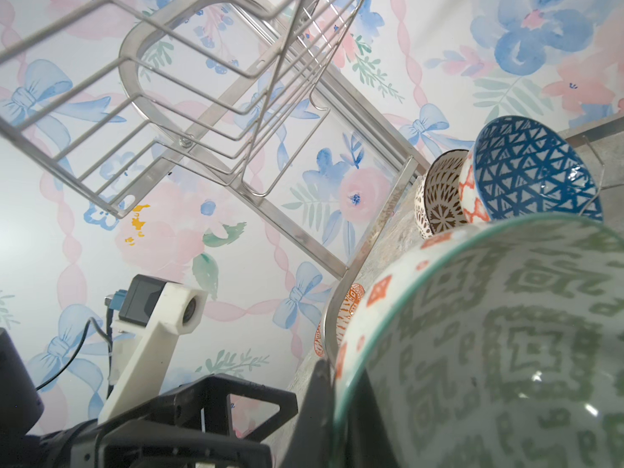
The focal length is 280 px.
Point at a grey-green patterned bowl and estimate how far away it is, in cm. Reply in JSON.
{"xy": [501, 337], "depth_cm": 12.9}
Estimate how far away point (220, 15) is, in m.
0.61
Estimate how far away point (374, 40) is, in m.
0.49
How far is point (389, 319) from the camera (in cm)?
6.8
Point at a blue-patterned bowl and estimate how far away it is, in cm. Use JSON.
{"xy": [524, 172], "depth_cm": 24.0}
